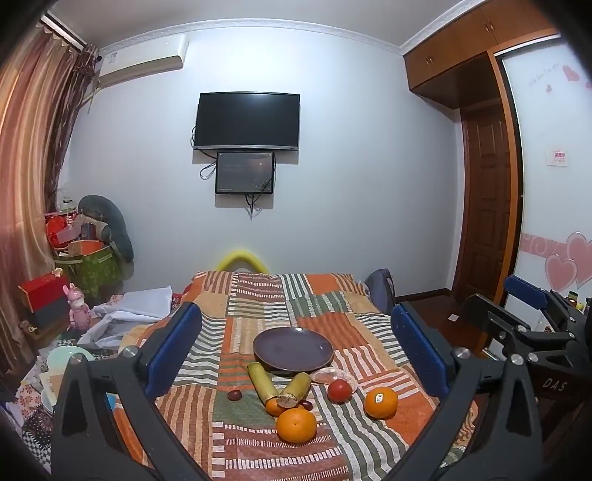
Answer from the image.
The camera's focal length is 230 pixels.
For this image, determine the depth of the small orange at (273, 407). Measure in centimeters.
Depth: 31.1 cm.
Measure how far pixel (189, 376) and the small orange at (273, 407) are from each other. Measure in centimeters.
Around 19.4 cm, point to point.
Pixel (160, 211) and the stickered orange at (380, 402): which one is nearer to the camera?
The stickered orange at (380, 402) is closer to the camera.
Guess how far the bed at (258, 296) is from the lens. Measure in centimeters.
The camera is 79.3 cm from the bed at (258, 296).
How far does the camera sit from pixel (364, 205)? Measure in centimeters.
Depth: 171.6 cm.
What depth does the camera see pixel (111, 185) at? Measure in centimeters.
130.4 cm or so.
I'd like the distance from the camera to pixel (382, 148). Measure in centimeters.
I'd say 166.3 cm.
